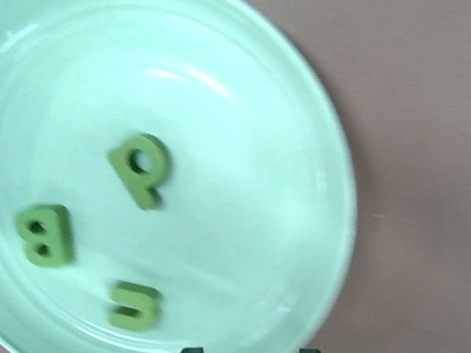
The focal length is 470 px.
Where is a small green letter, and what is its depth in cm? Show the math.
Position in the image: (40, 224)
Edge pixels: (41, 204), (47, 265)
Size in the image = sqrt((47 - 41)**2 + (265 - 204)**2) = 61 px
Real size ~ 3.1 cm
Distance from the camera = focal length * real size / size in the image = 470 * 3.1 / 61 = 23.9 cm
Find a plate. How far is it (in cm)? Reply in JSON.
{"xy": [95, 54], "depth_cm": 21.0}
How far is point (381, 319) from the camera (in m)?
0.24
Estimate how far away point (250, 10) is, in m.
0.18
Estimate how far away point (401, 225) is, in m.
0.22
